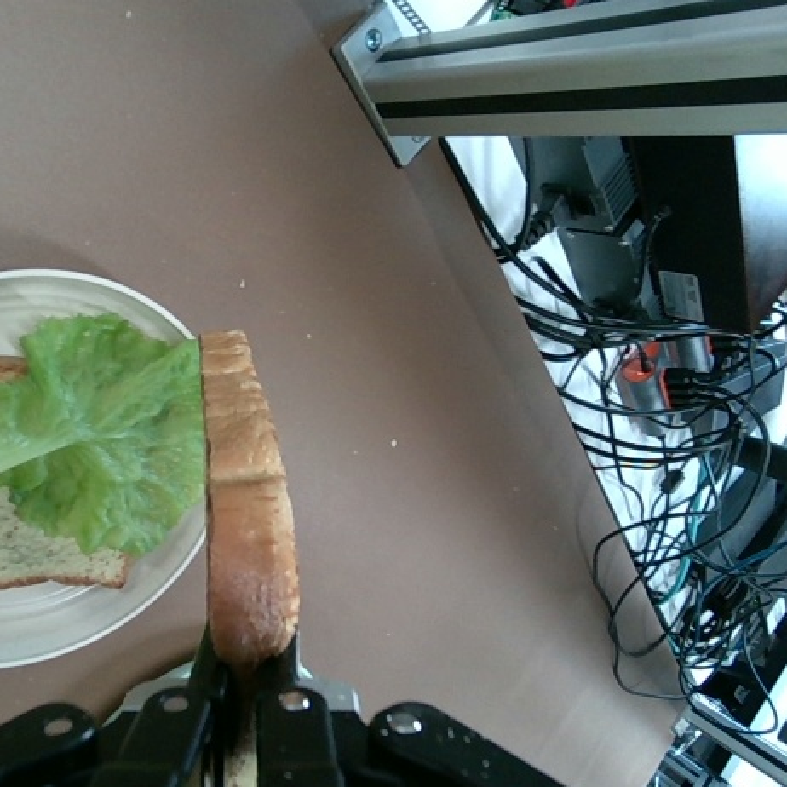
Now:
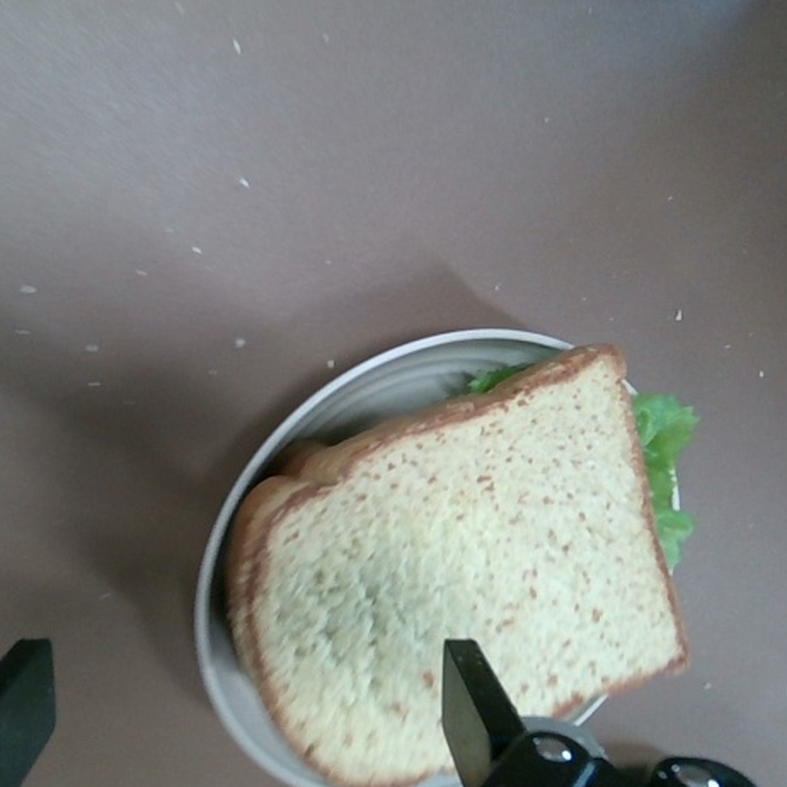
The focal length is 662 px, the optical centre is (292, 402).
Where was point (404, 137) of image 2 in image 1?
[1, 106]
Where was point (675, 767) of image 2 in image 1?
on the gripper
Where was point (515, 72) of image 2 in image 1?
[100, 73]
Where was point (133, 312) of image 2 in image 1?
out of view
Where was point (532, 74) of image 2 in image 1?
[115, 77]
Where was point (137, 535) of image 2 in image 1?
out of view
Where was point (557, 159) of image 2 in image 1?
[138, 148]
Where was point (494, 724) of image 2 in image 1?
on the gripper
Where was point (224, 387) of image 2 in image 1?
out of view
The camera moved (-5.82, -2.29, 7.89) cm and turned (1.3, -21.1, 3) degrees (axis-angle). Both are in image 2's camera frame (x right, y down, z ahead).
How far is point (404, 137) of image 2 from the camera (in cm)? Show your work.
Same point in image 1: (1, 106)
Lens distortion: small
With the camera's turn undone = (1, 106) rotated by (-1.3, 21.1, -3) degrees = (250, 157)
Shift in x = 250 − 404 = -154 px
Pixels from centre = 250 − 292 = -42 px
Depth = (focal length × move right − pixels from centre × move ahead) / shift = (662 × (-5.82) − (-42) × 7.89) / (-154) = (-3852.84 − (-331.38)) / (-154) = -3521.46 / (-154) = 22.9 cm
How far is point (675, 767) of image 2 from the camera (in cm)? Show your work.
Same point in image 1: it moves with the camera, so can't triangulate
Depth by eye ≈ 9.7 cm
